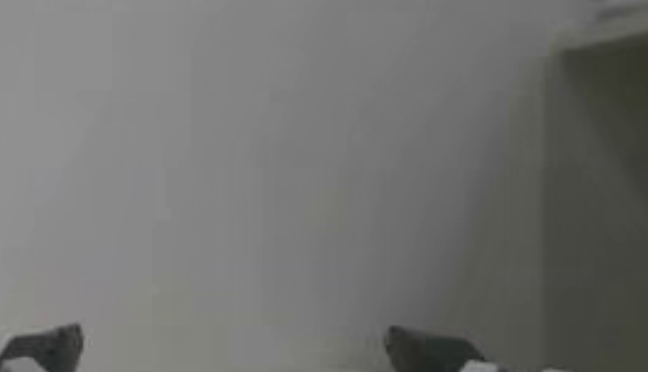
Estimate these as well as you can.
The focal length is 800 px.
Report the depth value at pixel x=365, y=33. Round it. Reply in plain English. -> Relative to the camera, pixel x=365, y=33 sits at a depth of 77 cm.
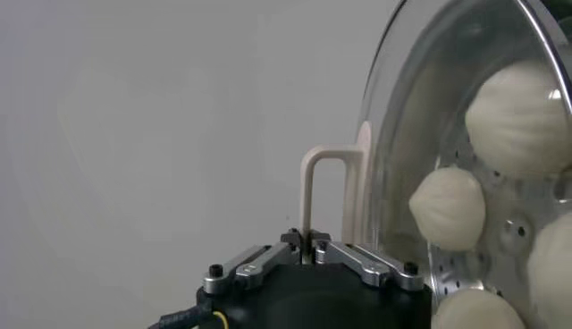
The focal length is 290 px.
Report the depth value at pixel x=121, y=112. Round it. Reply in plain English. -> Relative to the camera, pixel x=121, y=112 sits at a depth of 54 cm.
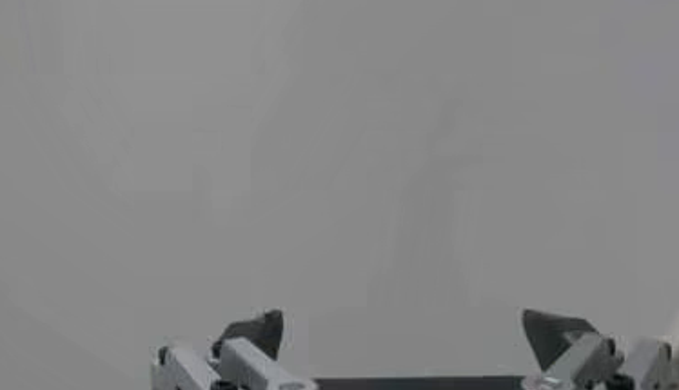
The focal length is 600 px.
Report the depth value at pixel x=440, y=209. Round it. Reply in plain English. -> Relative to the camera, pixel x=440, y=209 sits at a depth of 61 cm.
